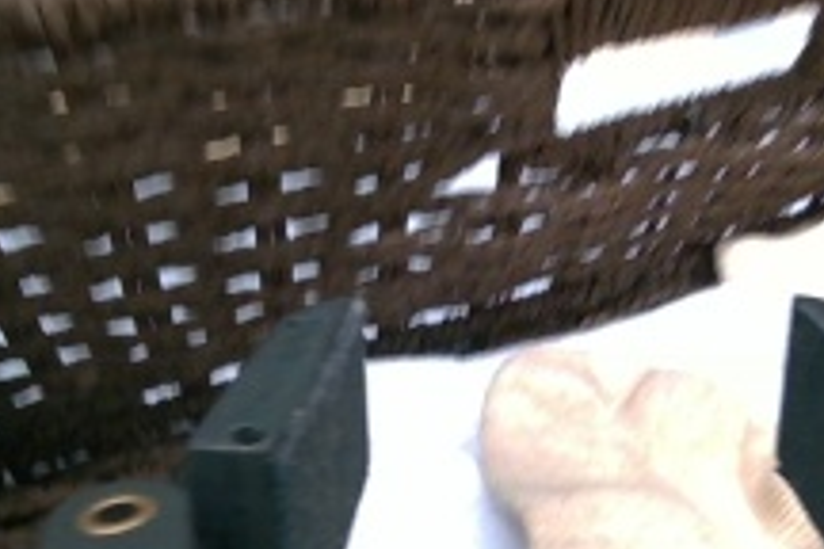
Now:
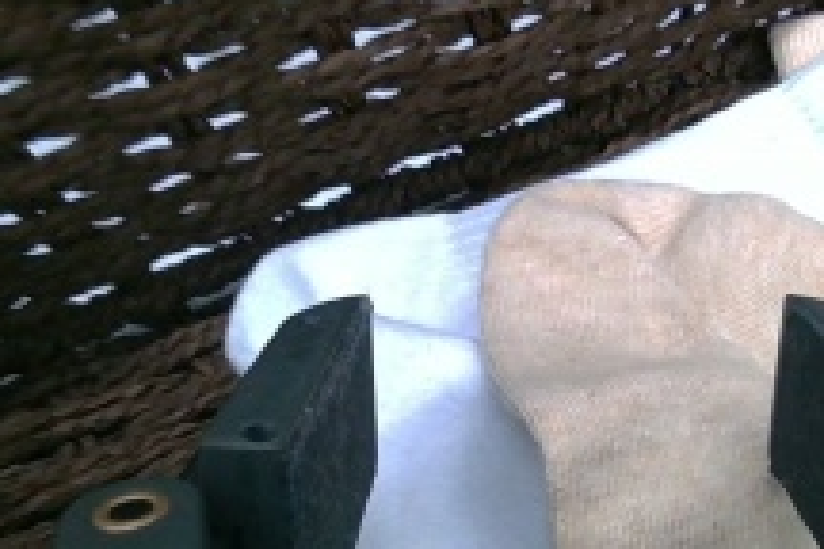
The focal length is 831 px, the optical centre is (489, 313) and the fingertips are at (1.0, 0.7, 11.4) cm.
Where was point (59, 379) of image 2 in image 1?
[125, 460]
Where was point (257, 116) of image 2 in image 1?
[327, 274]
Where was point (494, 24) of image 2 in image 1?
[508, 227]
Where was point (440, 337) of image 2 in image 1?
[449, 452]
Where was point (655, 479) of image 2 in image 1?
out of view
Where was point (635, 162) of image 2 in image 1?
[604, 335]
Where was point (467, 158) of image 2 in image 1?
[472, 317]
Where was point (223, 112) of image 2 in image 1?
[304, 269]
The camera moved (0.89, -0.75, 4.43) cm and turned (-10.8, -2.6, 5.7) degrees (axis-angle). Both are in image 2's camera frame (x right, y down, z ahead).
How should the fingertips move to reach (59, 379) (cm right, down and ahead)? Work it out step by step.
Same point in image 1: (125, 460)
Lens distortion: small
Without the rotation = (125, 460) rotated by (10.8, 2.6, -5.7) degrees = (183, 333)
Parallax in x = 183 − 59 = 124 px
Pixels from centre = 183 − 489 = -306 px
Depth = (focal length × move right − pixels from centre × move ahead) / parallax = (831 × 0.89 − (-306) × 4.43) / 124 = (739.59 − (-1355.58)) / 124 = 2095.17 / 124 = 16.9 cm
Right of the camera = (x − centre x) × depth / focal length = (59 − 489) × 16.9 / 831 = -8.7 cm
Down from the camera = (y − centre y) × depth / focal length = (379 − 313) × 16.9 / 831 = 1.3 cm
Offset = (right, down, depth) − fingertips = (-8.7, 1.3, 16.9) − (1.0, 0.7, 11.4) = (-9.7, 0.6, 5.5) cm
Between the fingers? no
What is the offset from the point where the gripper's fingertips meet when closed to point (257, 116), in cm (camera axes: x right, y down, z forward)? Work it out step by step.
Same point in image 1: (327, 274)
Lens distortion: small
Without the rotation = (327, 274) rotated by (10.8, 2.6, -5.7) degrees = (351, 130)
Parallax in x = 351 − 257 = 94 px
Pixels from centre = 351 − 489 = -138 px
Depth = (focal length × move right − pixels from centre × move ahead) / parallax = (831 × 0.89 − (-138) × 4.43) / 94 = (739.59 − (-611.34)) / 94 = 1350.93 / 94 = 14.4 cm
Right of the camera = (x − centre x) × depth / focal length = (257 − 489) × 14.4 / 831 = -4.0 cm
Down from the camera = (y − centre y) × depth / focal length = (116 − 313) × 14.4 / 831 = -3.4 cm
Offset = (right, down, depth) − fingertips = (-4.0, -3.4, 14.4) − (1.0, 0.7, 11.4) = (-5.0, -4.1, 3.0) cm
Between the fingers? no
